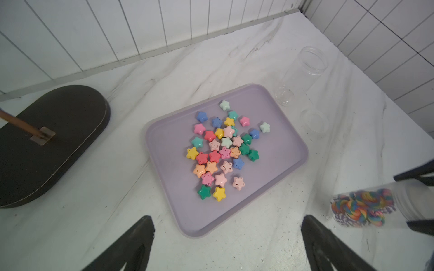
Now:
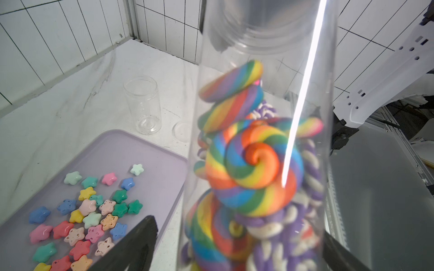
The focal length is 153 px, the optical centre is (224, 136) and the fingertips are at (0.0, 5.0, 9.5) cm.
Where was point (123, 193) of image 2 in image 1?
[249, 138]
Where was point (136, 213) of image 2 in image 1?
[252, 160]
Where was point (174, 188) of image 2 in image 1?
[285, 163]
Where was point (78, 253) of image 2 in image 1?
[213, 158]
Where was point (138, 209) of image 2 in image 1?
[255, 158]
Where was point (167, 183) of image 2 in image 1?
[281, 155]
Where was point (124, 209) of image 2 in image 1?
[247, 151]
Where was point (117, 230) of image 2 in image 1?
[238, 162]
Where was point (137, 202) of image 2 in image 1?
[256, 152]
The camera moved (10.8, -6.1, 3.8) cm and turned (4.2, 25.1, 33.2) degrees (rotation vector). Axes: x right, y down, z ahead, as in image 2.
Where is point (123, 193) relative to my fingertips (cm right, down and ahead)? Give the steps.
In image 1: (249, 138)
Lens distortion: small
Without the rotation = (249, 138) rotated by (-4.2, -25.1, -33.2) degrees = (185, 154)
Disparity in x = 185 - 123 = 62 px
Pixels from centre = 185 - 224 = -39 px
Depth = (focal length * move right - pixels from centre * move ahead) / disparity = (153 * 10.8 - (-39) * 3.8) / 62 = (1652.4 - (-148.2)) / 62 = 1800.6 / 62 = 29.0 cm
Right of the camera: about -19.2 cm
Down from the camera: about 10.2 cm
From the fingertips = (right, down, depth) - fingertips = (-19.2, 10.2, 29.0) - (0.0, 5.0, 9.5) = (-19.2, 5.2, 19.5) cm
Would closing now pinch that exact spot? no
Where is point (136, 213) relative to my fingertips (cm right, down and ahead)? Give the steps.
In image 1: (252, 160)
Lens distortion: small
Without the rotation = (252, 160) rotated by (-4.2, -25.1, -33.2) degrees = (200, 171)
Disparity in x = 200 - 136 = 64 px
Pixels from centre = 200 - 224 = -24 px
Depth = (focal length * move right - pixels from centre * move ahead) / disparity = (153 * 10.8 - (-24) * 3.8) / 64 = (1652.4 - (-91.2)) / 64 = 1743.6 / 64 = 27.2 cm
Right of the camera: about -15.7 cm
Down from the camera: about 12.9 cm
From the fingertips = (right, down, depth) - fingertips = (-15.7, 12.9, 27.2) - (0.0, 5.0, 9.5) = (-15.7, 7.9, 17.7) cm
Would closing now pinch that exact spot? no
